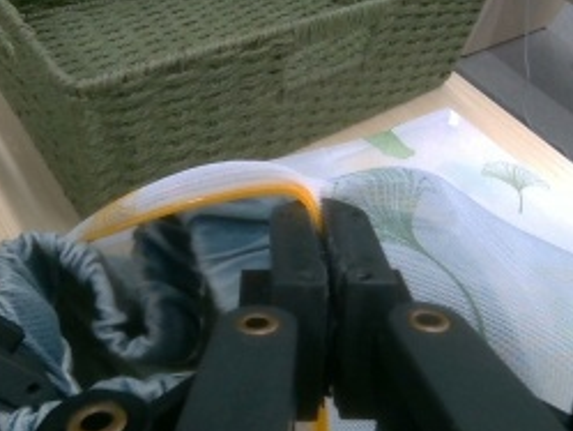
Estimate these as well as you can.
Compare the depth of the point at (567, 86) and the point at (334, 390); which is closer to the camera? Of the point at (567, 86) and the point at (334, 390), the lower depth value goes to the point at (334, 390).
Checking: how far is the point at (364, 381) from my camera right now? The point at (364, 381) sits 81 millimetres from the camera.
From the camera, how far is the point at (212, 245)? The camera sees the point at (212, 245) at a depth of 144 millimetres.
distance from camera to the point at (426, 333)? The point at (426, 333) has a depth from the camera of 68 millimetres.
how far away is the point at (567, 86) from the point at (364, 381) The segment joining the point at (364, 381) and the point at (567, 86) has a length of 2051 millimetres.
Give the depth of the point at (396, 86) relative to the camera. The depth of the point at (396, 86) is 442 millimetres.
